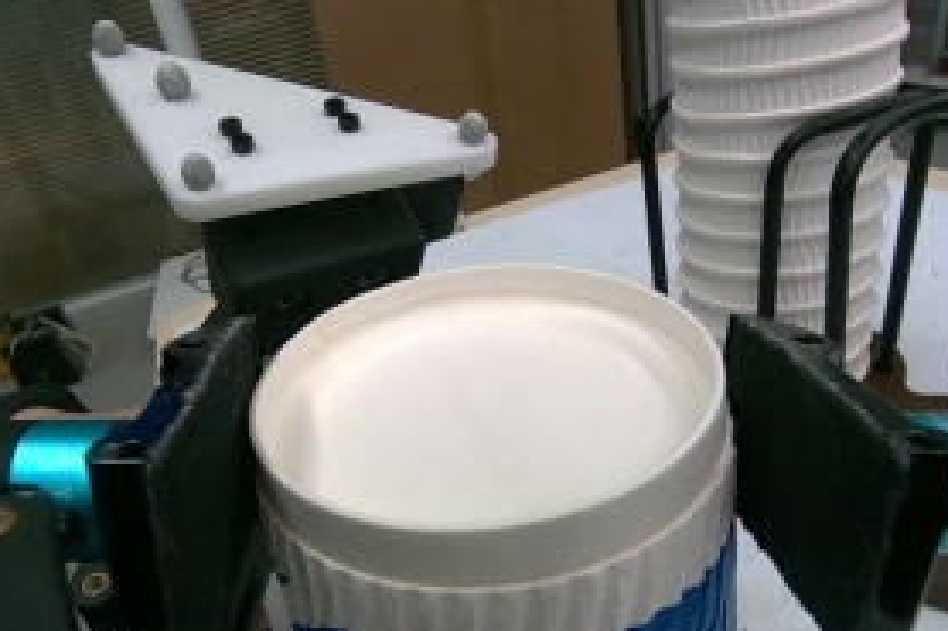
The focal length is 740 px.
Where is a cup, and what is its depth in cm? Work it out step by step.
Position in the image: (489, 417)
Opposite edges: (272, 546), (729, 538)
Span in the image = √((729 - 272)² + (546 - 538)²) = 457 px
Actual span ≈ 5.4 cm
Depth = focal length · actual span / span in the image = 740 · 5.4 / 457 = 8.7 cm
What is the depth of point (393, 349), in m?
0.106
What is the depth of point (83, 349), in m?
2.082
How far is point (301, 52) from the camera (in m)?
2.275
